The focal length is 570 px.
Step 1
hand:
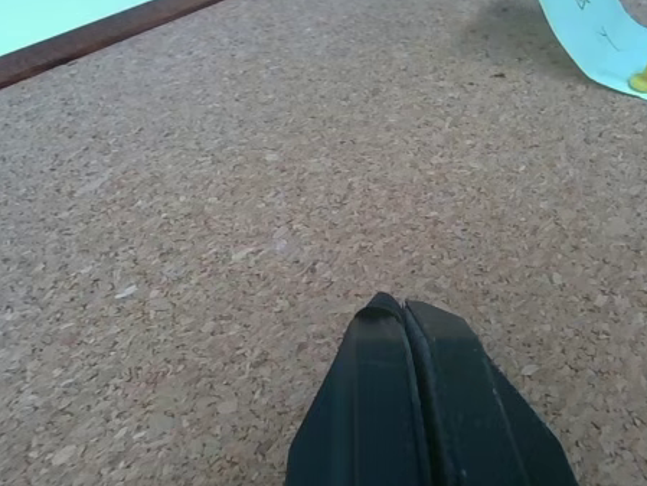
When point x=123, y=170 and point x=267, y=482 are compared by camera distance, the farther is point x=123, y=170.
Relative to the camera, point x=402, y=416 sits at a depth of 66 millimeters.
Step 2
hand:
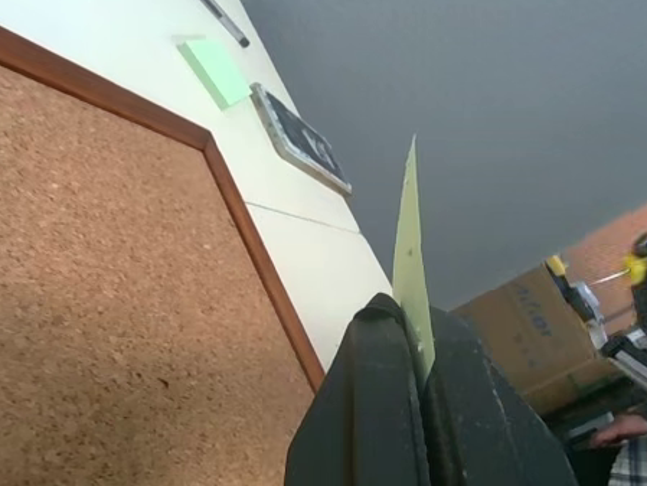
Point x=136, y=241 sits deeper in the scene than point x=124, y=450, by 60 millimeters.
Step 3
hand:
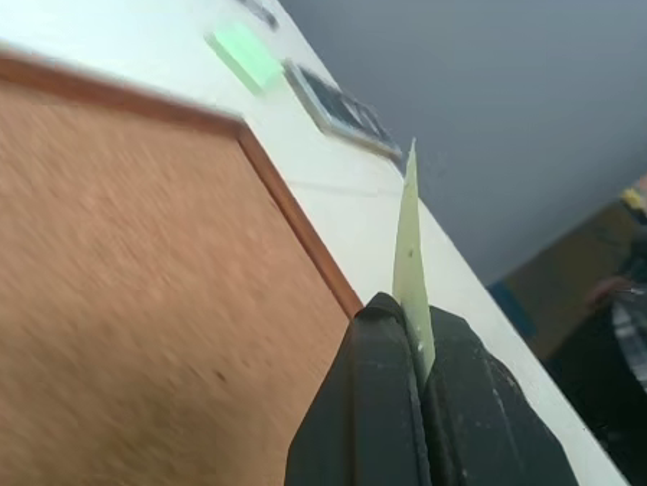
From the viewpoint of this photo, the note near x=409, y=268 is 90 millimeters away.
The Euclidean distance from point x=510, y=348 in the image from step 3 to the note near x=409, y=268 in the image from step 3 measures 507 millimeters.
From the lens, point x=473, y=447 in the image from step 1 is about 61 millimeters away.
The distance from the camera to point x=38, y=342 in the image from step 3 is 148 millimeters.
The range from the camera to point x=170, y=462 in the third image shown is 153 millimeters.
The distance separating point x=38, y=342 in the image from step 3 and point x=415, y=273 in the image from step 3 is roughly 109 millimeters.
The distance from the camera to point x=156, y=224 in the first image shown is 139 millimeters.
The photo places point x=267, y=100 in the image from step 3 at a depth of 437 millimeters.
